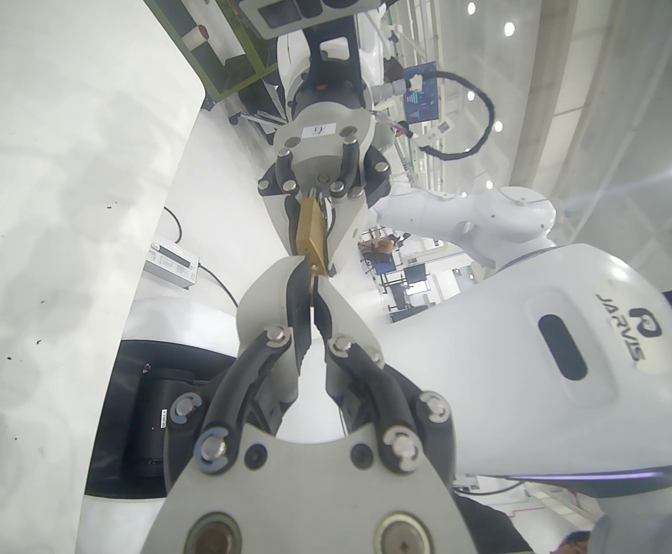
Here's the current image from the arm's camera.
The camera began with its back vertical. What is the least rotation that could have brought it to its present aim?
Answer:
approx. 15°
